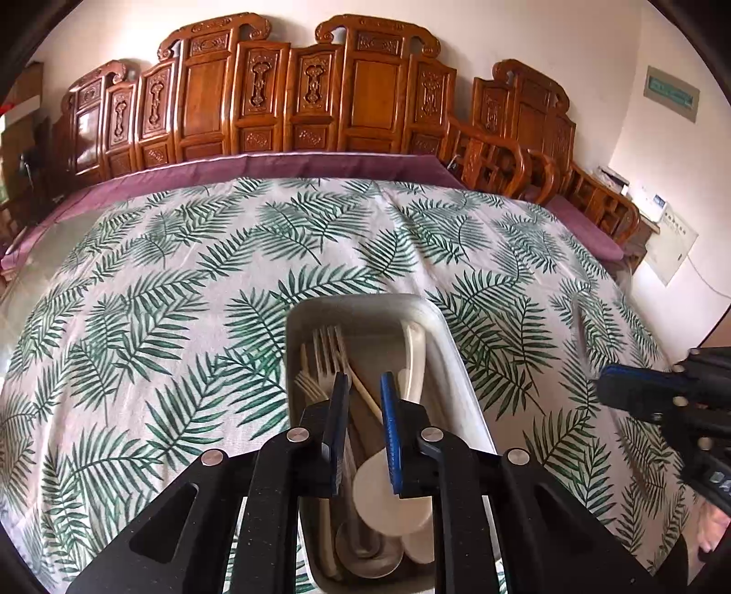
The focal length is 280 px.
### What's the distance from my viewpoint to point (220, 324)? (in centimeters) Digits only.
24.6

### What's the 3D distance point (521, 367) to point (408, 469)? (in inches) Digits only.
9.5

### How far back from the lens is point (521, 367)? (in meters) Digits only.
0.257

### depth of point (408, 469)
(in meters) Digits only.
0.070

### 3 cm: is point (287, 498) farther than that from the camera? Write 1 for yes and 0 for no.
1

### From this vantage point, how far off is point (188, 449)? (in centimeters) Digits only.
16.4

